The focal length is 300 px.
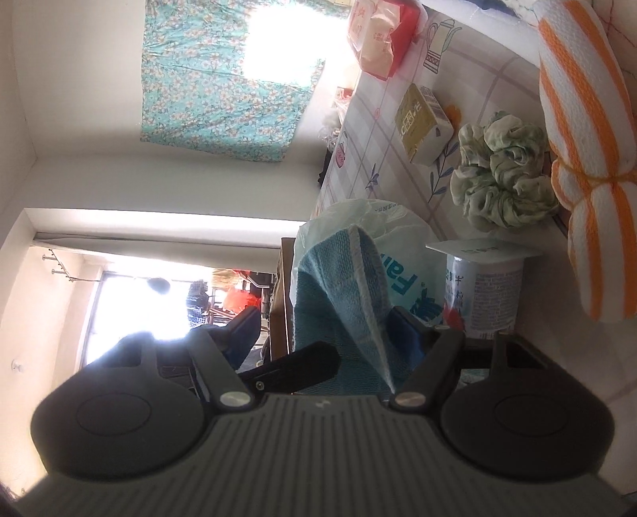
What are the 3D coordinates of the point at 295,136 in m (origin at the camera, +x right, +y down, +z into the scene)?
(-0.193, -0.742, 1.987)

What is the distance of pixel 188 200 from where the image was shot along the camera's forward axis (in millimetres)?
1727

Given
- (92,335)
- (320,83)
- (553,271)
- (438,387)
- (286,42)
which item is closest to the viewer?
(438,387)

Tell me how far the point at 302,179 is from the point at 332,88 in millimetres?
682

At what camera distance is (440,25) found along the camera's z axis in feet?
0.782

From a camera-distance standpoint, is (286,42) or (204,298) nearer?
(286,42)

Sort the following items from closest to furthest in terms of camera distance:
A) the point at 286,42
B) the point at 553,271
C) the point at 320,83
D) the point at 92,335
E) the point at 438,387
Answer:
the point at 438,387 → the point at 553,271 → the point at 286,42 → the point at 320,83 → the point at 92,335

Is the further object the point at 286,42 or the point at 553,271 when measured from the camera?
the point at 286,42

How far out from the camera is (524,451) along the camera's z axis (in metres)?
0.035

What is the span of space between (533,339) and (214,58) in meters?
1.931

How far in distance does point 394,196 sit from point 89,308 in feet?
11.219

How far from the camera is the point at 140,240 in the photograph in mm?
1762

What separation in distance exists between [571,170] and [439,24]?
265 millimetres

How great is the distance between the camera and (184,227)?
174.4 centimetres

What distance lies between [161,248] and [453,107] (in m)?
1.958

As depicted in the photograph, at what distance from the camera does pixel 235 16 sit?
1.276 m

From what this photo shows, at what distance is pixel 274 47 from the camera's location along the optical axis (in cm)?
147.2

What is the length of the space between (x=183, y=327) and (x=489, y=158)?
115.38 inches

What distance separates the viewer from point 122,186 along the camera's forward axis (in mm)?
1661

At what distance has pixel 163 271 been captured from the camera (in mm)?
2721

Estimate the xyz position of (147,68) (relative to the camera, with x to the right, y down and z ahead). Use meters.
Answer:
(-1.115, -1.105, 1.410)

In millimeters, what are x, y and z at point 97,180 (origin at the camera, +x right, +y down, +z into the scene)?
(-1592, -436, 1627)

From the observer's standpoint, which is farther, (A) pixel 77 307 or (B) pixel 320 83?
(A) pixel 77 307
